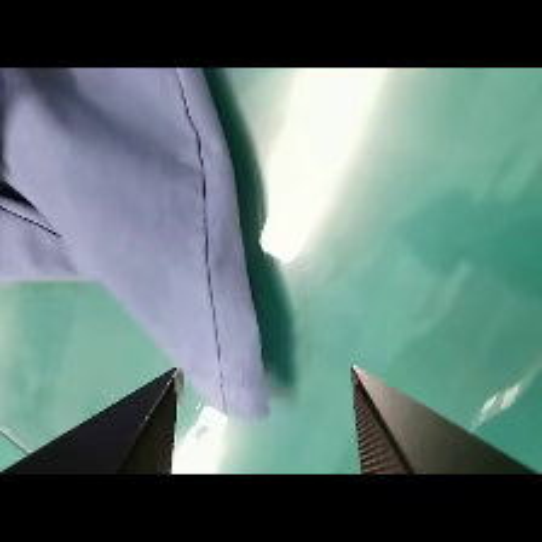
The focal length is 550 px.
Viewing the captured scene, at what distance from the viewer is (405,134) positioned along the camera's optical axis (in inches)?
7.67

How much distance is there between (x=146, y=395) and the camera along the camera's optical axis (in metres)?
0.144

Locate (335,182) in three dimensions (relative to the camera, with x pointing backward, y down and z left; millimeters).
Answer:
(-211, -45, -38)

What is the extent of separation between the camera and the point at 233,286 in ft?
0.778

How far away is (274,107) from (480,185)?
0.080m

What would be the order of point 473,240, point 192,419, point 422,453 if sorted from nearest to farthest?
point 422,453 → point 473,240 → point 192,419

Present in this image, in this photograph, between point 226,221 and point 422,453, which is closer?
point 422,453

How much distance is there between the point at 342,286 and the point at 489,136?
75 mm

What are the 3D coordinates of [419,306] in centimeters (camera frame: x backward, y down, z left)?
(-21.2, 0.2, -7.0)

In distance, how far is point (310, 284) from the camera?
23.1cm

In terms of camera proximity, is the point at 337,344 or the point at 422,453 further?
the point at 337,344

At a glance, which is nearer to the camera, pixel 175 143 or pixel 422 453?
pixel 422 453

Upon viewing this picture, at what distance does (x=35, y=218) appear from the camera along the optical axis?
10.88 inches

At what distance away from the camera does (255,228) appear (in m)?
0.234

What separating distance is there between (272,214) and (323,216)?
2.2 cm

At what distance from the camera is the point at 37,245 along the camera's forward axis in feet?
0.935

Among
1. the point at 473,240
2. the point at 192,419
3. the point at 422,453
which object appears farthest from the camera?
the point at 192,419

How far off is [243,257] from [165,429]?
0.099m

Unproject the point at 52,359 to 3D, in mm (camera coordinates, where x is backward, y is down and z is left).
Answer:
(-327, 34, 108)

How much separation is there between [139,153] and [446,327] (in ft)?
0.471

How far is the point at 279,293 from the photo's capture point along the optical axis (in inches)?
9.40

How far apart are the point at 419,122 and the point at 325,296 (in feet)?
0.247

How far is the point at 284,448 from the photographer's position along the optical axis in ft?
0.859
